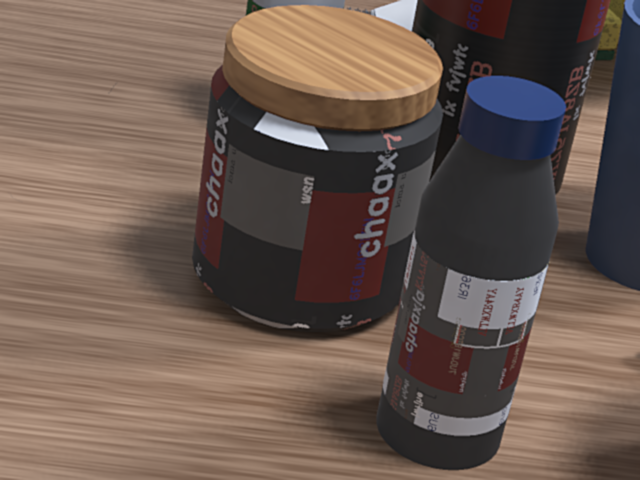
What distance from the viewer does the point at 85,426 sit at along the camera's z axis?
454 millimetres

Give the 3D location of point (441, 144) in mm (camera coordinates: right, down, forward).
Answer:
(53, -41, 600)

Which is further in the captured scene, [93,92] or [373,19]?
[93,92]

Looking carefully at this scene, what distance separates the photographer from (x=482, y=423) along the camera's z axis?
17.84 inches

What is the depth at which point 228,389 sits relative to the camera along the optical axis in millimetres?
481

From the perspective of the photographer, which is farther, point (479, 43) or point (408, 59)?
point (479, 43)

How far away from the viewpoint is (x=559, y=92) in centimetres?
58.6

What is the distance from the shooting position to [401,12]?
27.38 inches

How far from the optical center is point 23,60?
0.684 metres

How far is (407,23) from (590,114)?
11.1 cm

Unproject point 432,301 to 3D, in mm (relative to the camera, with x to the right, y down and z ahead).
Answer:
(35, 19, 433)

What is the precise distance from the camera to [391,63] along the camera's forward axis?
49.2cm

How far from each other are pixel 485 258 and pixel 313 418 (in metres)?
0.095

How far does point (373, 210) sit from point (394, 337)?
0.054 m

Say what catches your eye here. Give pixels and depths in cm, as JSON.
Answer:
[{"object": "jar", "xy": [315, 166], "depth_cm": 47.5}]

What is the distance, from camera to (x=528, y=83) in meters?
0.425

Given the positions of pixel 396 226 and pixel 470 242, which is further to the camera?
pixel 396 226

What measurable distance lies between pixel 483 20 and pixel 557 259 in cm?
10.7
